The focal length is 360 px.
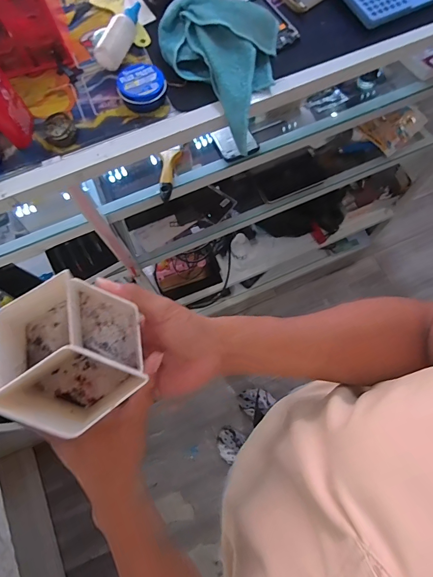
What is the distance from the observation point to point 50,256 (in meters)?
0.92

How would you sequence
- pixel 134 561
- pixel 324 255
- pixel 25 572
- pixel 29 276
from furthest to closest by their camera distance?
1. pixel 324 255
2. pixel 25 572
3. pixel 29 276
4. pixel 134 561

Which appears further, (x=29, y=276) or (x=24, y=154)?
(x=29, y=276)

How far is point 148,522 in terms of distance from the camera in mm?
339

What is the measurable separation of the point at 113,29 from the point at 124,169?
1.690ft

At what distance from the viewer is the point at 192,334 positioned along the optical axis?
343 millimetres

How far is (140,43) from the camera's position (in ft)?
1.71

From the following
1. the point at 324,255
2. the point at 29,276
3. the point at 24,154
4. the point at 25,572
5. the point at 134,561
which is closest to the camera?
the point at 134,561

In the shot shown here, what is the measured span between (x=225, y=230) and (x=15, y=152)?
2.422ft

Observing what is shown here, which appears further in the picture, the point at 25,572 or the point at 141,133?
the point at 25,572

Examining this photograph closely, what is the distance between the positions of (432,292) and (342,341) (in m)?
1.35

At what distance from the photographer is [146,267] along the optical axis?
1.15 metres

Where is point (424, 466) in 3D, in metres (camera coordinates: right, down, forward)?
(0.118, 0.101, 0.201)

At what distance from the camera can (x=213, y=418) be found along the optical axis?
1.38 m

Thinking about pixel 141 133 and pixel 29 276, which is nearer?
pixel 141 133

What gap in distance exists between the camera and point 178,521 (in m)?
1.26

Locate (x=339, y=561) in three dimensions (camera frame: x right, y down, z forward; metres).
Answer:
(0.071, 0.157, 0.206)

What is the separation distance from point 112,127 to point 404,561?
52.8 cm

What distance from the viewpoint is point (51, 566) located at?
1.15m

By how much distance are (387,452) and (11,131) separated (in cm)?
52.6

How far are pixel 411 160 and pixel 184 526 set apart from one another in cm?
144.0

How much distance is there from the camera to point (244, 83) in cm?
47.6

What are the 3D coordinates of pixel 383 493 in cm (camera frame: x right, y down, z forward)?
(9.7, 12.0, 20.8)
